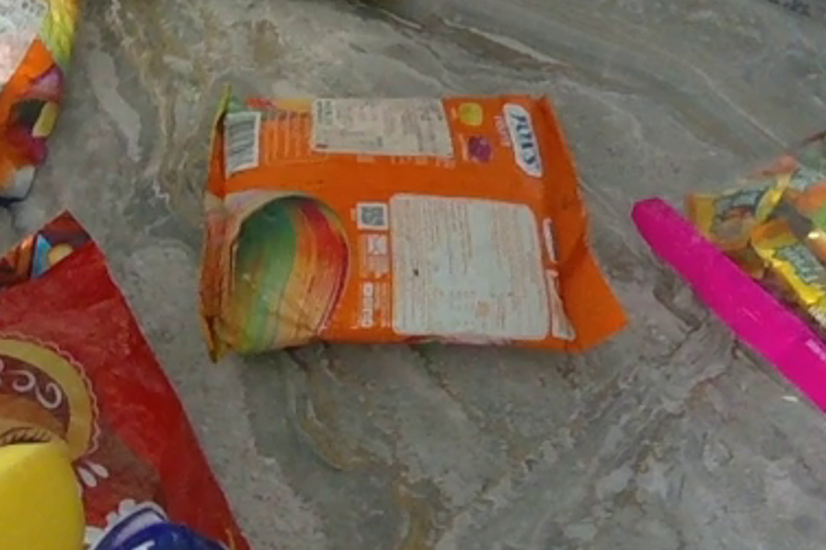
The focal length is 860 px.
finger-to-large red cookie bag @ (33, 353) gap (inches):
9.1
TCP to the candy packet @ (364, 220) along tool axis (inches):
8.7
the candy packet @ (364, 220) left-right relation to gripper:
left
